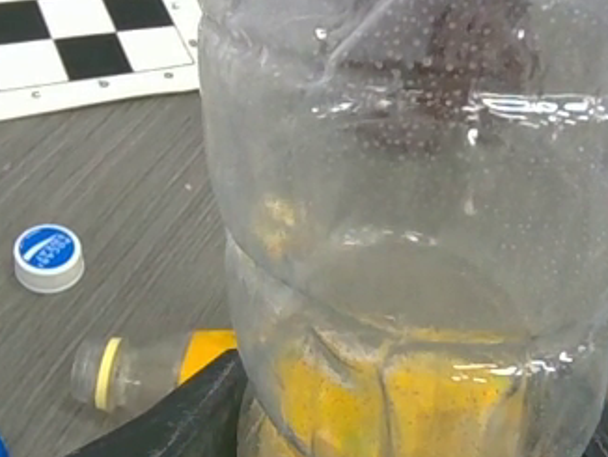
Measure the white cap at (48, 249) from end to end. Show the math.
Real span: about 3.3 cm
Opposite edges: (48, 224), (48, 293)
Apparent span = 293 - 224 = 69 px
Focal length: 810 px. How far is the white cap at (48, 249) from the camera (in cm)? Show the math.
Depth = focal length * real span / apparent span = 810 * 3.3 / 69 = 38.7 cm
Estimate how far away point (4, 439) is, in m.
0.334
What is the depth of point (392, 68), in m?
0.072
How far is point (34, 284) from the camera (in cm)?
37.2
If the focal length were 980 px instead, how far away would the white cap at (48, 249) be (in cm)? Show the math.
Depth = focal length * real span / apparent span = 980 * 3.3 / 69 = 46.9 cm
